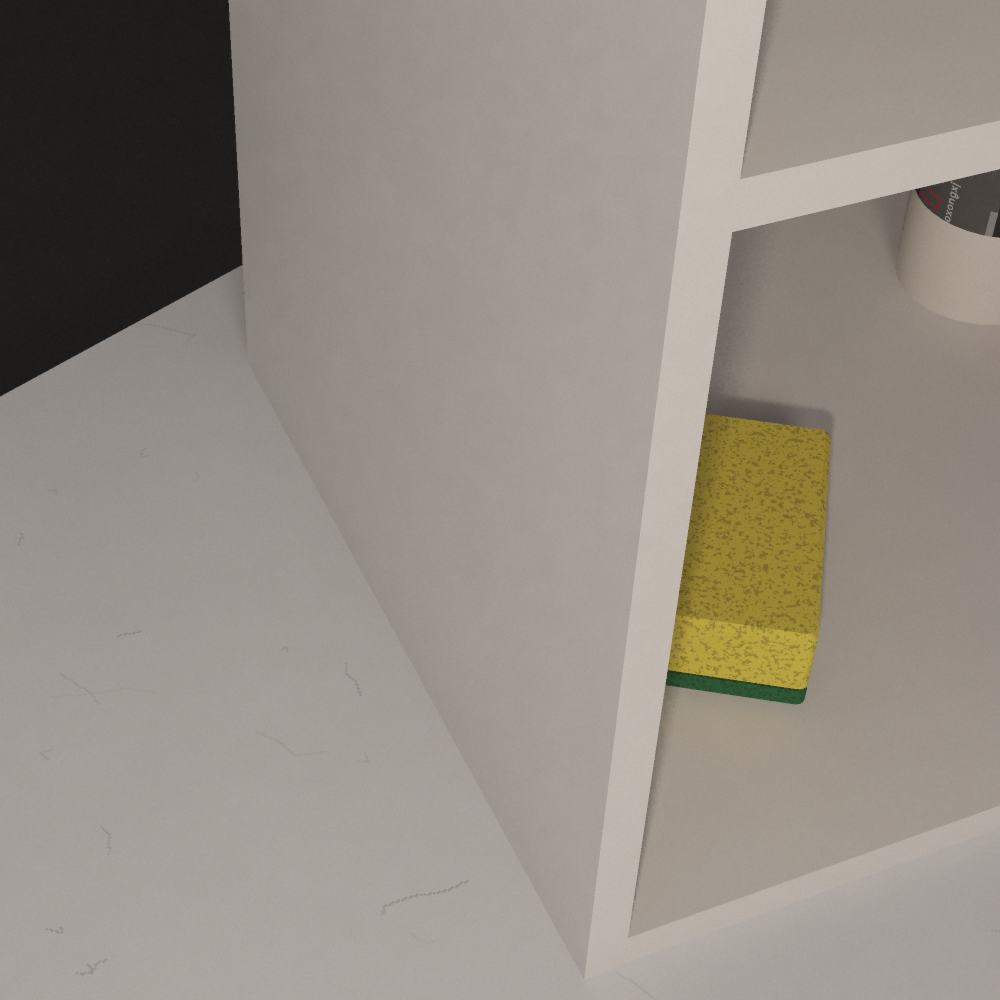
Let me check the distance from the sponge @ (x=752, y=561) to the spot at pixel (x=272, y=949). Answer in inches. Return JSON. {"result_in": 7.3}
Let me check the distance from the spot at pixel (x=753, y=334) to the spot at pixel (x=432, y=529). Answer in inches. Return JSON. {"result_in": 8.5}
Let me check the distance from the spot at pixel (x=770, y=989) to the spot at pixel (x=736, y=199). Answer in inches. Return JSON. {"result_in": 10.3}
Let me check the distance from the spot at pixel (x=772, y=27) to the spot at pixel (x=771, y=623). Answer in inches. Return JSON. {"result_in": 8.8}
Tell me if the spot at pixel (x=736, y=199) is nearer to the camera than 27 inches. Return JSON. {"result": true}
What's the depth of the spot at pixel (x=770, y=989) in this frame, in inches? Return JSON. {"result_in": 22.3}
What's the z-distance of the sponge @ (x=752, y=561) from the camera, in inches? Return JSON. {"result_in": 24.7}
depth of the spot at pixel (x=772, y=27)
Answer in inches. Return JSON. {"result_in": 17.0}
